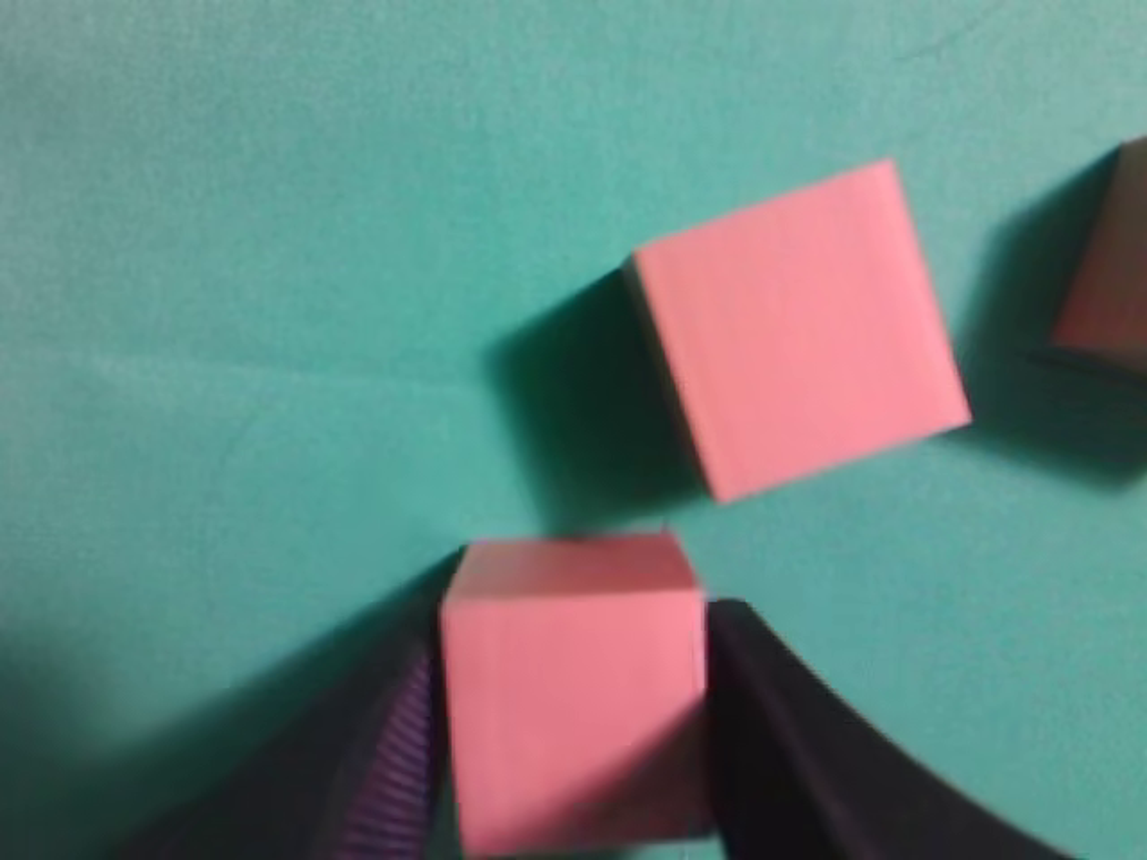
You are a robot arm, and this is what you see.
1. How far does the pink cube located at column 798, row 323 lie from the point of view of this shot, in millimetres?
Around 98 mm.
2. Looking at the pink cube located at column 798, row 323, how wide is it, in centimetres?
Around 3.0 cm.
